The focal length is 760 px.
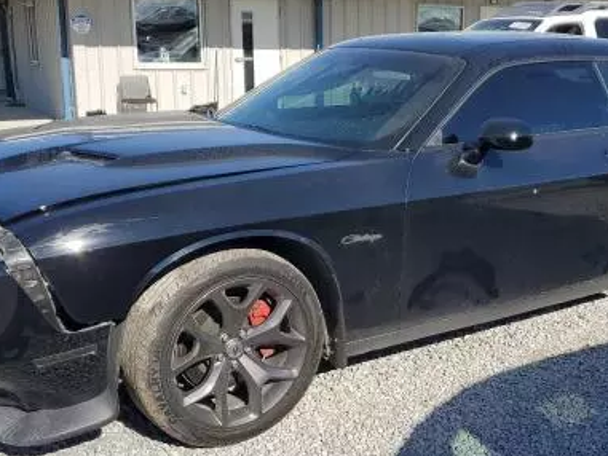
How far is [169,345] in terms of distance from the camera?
2.84m

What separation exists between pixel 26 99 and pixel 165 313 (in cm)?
1695

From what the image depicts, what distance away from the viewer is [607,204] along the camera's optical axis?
3918 mm

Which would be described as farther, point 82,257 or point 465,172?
point 465,172

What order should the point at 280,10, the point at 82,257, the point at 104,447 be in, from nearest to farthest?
the point at 82,257 → the point at 104,447 → the point at 280,10

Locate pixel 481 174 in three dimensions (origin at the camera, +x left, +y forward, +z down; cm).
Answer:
(-82, 347, -25)

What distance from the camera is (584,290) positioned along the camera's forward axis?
4031mm

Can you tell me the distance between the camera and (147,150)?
3.30 meters

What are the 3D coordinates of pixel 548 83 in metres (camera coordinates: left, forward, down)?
(-1.27, 3.88, -0.75)

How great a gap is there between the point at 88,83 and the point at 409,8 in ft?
21.4

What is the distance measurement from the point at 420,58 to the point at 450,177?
0.78 metres

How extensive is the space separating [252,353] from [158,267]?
559 millimetres

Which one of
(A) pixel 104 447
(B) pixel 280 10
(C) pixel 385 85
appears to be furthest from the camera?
(B) pixel 280 10

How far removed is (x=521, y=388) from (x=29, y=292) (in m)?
2.21

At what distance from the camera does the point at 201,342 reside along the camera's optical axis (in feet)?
9.72

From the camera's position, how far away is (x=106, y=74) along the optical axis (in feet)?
41.9

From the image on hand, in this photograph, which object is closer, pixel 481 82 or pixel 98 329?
pixel 98 329

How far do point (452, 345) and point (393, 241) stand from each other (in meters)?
1.02

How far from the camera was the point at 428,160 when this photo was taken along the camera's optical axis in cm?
337

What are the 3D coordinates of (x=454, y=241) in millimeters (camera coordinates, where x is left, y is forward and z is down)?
(-683, 3423, 62)

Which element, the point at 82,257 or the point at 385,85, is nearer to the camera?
the point at 82,257

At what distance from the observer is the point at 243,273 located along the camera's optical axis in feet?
9.70

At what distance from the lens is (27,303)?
2.61 metres
